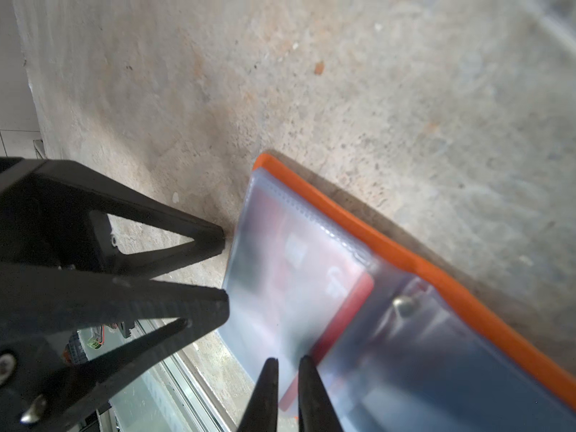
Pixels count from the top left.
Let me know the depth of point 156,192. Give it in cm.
17.4 centimetres.
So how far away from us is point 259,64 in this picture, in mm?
96 millimetres.
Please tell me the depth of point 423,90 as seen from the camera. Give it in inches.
2.5 inches.
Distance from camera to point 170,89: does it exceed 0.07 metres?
Yes.
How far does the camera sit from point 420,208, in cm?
7.0 centimetres.
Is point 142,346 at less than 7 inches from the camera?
Yes.
